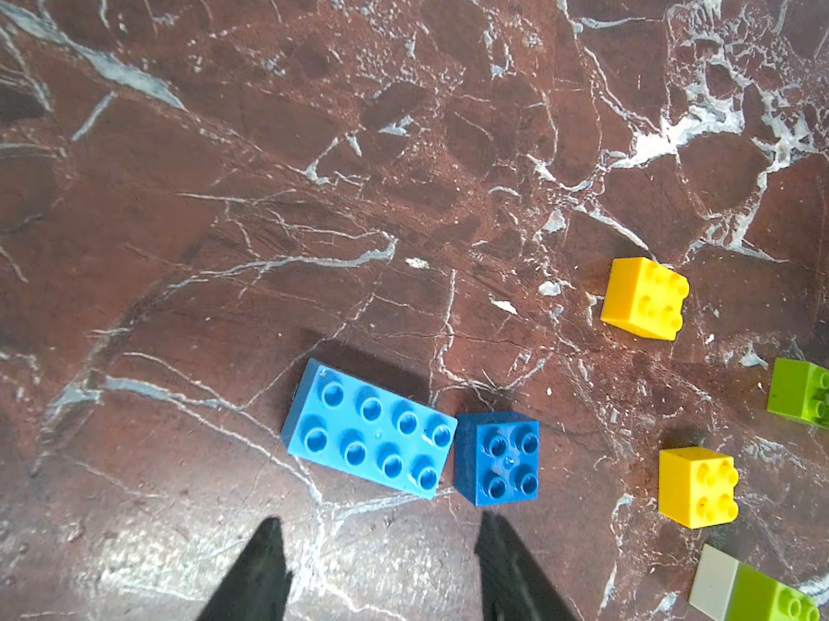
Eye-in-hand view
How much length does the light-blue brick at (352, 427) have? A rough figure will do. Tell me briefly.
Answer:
Best guess, 7 cm.
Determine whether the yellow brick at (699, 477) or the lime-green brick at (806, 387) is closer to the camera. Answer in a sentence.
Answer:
The yellow brick sits closer.
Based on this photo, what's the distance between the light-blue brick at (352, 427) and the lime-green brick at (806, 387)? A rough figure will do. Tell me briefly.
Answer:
approx 28 cm
